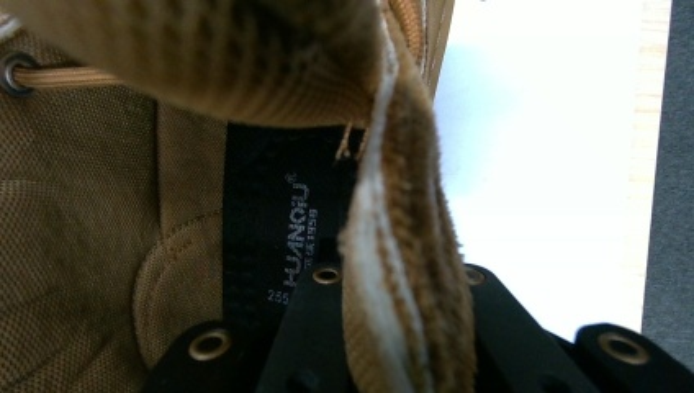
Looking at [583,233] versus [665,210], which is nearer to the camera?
[583,233]

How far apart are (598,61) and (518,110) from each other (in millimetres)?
83

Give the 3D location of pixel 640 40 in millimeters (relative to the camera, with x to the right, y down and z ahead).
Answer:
(276, -147, 330)

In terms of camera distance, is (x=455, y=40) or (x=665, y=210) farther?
(x=665, y=210)

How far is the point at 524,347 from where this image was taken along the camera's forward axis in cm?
6.0

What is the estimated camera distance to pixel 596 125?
0.335 metres

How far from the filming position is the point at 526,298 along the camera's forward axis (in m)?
0.357

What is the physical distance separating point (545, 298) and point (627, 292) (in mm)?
79

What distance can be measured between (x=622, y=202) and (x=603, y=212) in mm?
20

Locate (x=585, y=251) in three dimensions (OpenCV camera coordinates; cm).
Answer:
(23.5, 5.3, 34.5)

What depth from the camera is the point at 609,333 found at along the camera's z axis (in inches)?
2.52

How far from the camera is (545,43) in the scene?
0.336 meters

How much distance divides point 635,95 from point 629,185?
0.086 m

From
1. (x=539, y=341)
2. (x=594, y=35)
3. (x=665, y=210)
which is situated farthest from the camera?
(x=665, y=210)

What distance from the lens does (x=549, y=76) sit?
338 mm

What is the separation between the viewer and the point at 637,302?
35.0 cm

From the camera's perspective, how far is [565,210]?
34.5cm
